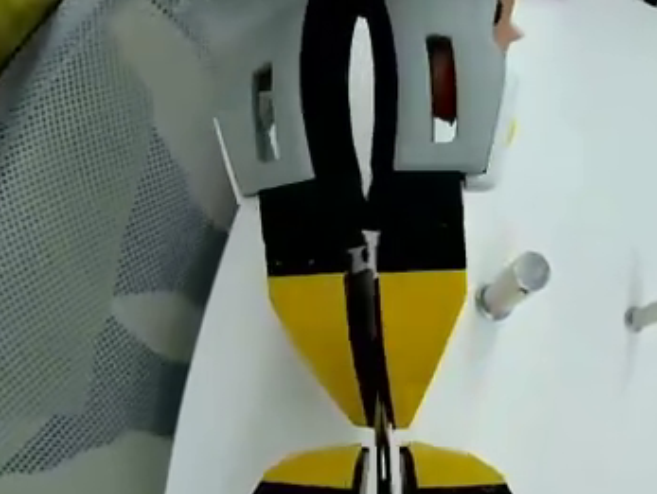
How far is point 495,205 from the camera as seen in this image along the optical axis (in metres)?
0.254

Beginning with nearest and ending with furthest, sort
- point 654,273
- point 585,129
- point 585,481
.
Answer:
point 585,481 → point 654,273 → point 585,129

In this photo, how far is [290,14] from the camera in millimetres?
92

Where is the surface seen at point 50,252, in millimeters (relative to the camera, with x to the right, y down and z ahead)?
(-156, 1, 184)

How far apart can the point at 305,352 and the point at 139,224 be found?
18.5 cm

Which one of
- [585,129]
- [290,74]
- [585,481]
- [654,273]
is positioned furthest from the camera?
[585,129]

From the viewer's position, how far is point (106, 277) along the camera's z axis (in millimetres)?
220

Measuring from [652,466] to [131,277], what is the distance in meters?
0.377

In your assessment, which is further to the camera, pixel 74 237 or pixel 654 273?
pixel 654 273

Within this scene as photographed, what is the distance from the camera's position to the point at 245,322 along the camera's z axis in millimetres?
240

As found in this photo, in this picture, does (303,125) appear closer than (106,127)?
Yes

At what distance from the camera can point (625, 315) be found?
0.710ft

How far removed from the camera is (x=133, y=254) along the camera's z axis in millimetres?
238

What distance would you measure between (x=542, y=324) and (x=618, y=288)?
6.9 cm

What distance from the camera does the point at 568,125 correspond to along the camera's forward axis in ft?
0.898

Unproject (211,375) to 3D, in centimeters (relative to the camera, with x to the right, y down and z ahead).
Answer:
(-7.3, 7.8, 23.0)

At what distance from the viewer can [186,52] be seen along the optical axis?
0.801 feet

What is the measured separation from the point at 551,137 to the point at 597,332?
0.154 meters

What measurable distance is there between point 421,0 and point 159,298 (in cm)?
24.6

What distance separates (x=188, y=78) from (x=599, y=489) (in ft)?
1.283

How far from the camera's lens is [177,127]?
25.5 cm

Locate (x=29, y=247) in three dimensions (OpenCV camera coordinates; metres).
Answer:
(-0.163, -0.003, 0.173)
